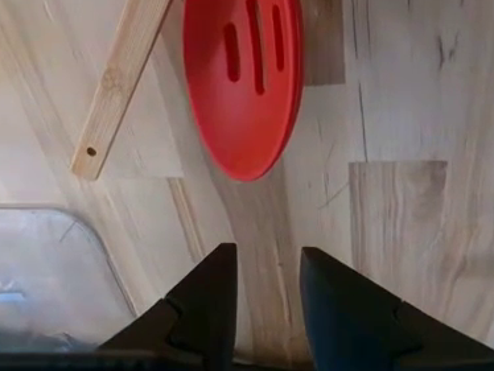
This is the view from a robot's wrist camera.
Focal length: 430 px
What tool-frame translation puts the tip on the red slotted spatula at 245,64? Measure in meters. A rough figure will do. left: 0.01 metres, up: 0.05 metres, forward: 0.08 metres
